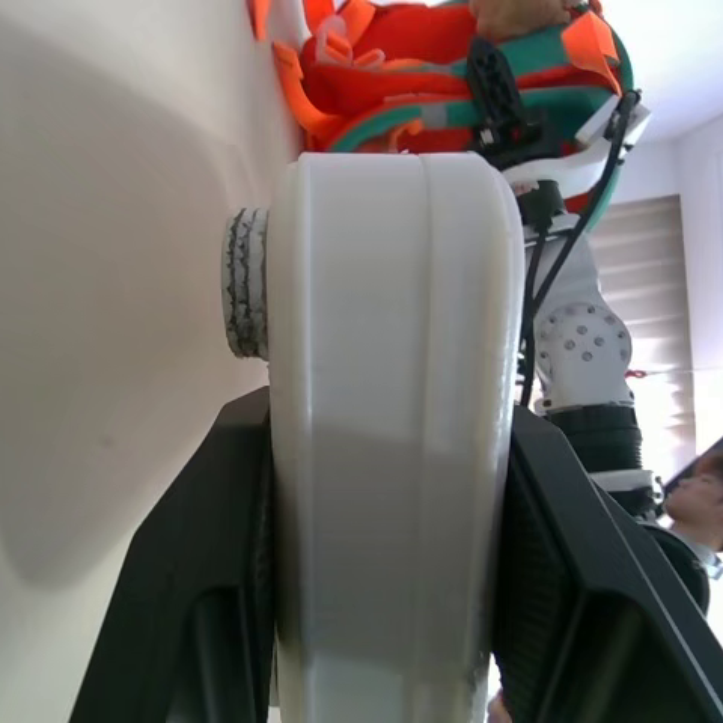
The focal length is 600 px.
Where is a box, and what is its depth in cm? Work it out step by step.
Pixel: (383, 424)
Edges: (273, 438), (509, 438)
Apparent size = 509 - 273 = 236 px
True size ~ 2.6 cm
Depth = focal length * true size / apparent size = 600 * 2.6 / 236 = 6.6 cm
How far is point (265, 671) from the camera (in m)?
0.066
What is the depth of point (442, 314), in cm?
6.3
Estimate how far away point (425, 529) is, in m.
0.066
